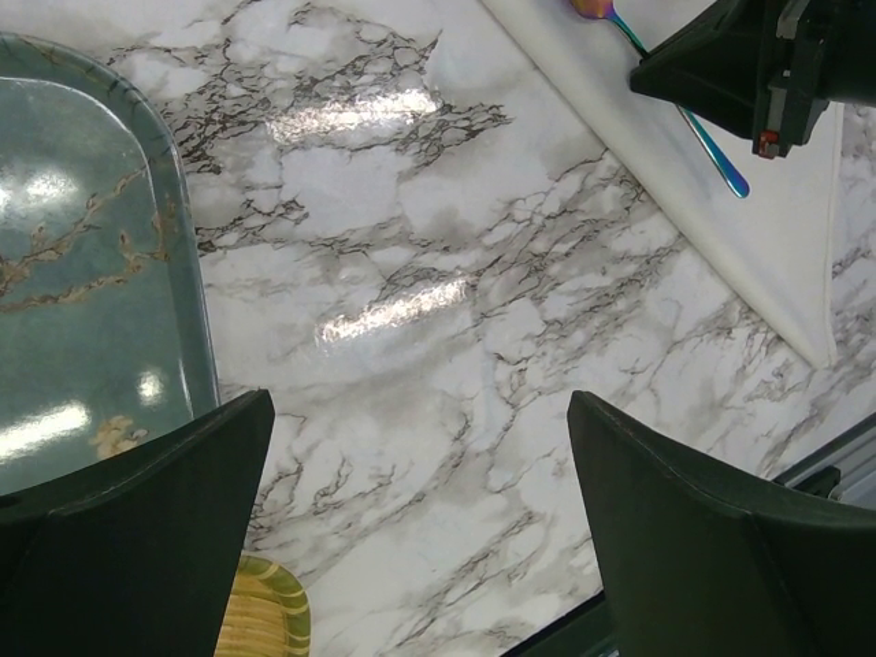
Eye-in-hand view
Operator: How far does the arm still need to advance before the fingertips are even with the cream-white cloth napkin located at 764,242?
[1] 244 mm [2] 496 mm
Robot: 1
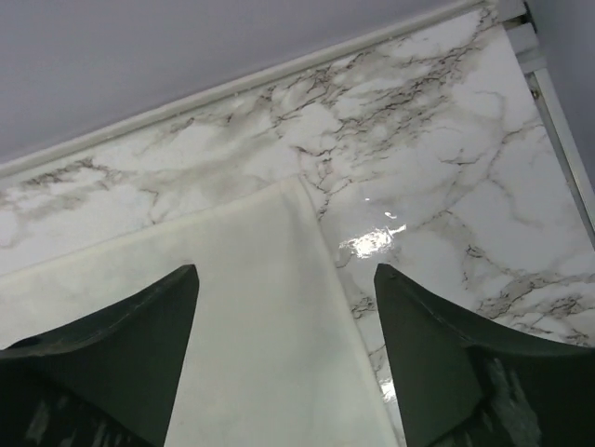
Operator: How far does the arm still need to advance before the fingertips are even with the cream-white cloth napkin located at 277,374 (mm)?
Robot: 12 mm
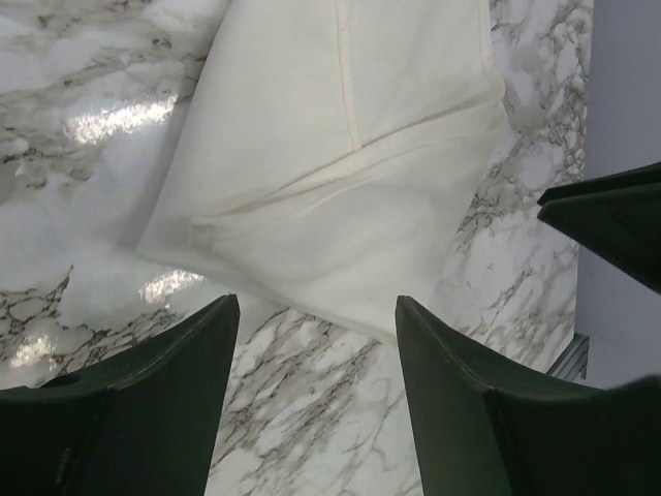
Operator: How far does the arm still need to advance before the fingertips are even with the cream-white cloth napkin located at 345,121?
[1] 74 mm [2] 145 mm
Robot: 2
